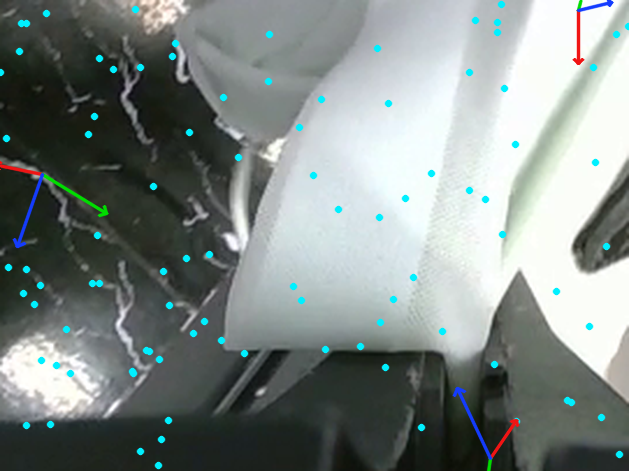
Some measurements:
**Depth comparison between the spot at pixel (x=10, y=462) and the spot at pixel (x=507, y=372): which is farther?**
When the spot at pixel (x=10, y=462) and the spot at pixel (x=507, y=372) are compared by camera distance, the farther is the spot at pixel (x=507, y=372).

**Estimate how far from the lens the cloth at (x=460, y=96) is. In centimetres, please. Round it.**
Looking through the camera, the cloth at (x=460, y=96) is about 11 cm away.

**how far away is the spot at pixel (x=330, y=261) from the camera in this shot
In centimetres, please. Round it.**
From the viewpoint of this photo, the spot at pixel (x=330, y=261) is 10 cm away.

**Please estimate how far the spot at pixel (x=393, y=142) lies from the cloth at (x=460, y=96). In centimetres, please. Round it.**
The distance separating the spot at pixel (x=393, y=142) and the cloth at (x=460, y=96) is roughly 1 cm.

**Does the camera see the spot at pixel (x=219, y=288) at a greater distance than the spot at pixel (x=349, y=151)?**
Yep.

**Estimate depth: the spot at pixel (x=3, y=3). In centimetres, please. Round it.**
Judging by eye, the spot at pixel (x=3, y=3) is 34 cm from the camera.

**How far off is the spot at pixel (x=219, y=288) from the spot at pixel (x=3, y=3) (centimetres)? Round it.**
In the real scene, the spot at pixel (x=3, y=3) and the spot at pixel (x=219, y=288) are separated by 13 cm, point to point.

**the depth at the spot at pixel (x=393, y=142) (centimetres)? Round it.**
The scene depth at the spot at pixel (x=393, y=142) is 10 cm.

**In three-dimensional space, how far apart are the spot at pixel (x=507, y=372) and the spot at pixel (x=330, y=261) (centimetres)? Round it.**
In the real scene, the spot at pixel (x=507, y=372) and the spot at pixel (x=330, y=261) are separated by 2 cm, point to point.

